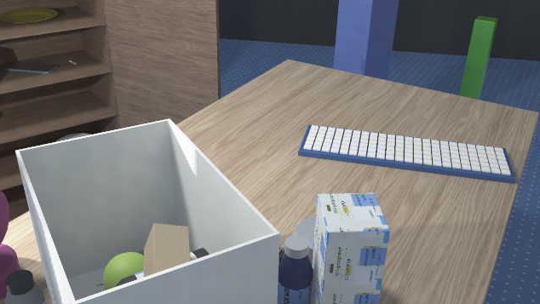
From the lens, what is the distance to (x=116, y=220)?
0.78 meters

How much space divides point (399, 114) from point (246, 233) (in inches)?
32.37

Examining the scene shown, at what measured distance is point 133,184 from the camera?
77.1 cm

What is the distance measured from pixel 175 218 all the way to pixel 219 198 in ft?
0.69

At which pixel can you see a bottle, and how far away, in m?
[294,286], 0.654 m

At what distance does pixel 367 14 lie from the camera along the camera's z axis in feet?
6.48

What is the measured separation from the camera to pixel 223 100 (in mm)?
1367

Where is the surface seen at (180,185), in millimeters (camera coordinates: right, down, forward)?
(-127, 48, 771)

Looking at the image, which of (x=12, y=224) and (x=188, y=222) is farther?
(x=12, y=224)

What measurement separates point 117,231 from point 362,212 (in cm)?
37.9

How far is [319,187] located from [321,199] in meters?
0.39

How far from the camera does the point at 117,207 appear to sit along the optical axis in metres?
0.77

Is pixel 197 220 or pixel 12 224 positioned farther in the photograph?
pixel 12 224

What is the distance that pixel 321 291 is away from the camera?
62.0cm

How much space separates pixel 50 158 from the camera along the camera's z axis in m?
0.69

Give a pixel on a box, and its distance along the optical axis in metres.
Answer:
(347, 270), 0.604 metres

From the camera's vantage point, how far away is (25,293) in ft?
2.11

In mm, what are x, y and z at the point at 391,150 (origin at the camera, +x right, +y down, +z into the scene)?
(256, -4, 1121)

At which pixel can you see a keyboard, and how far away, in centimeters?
[408,153], 110.9 centimeters
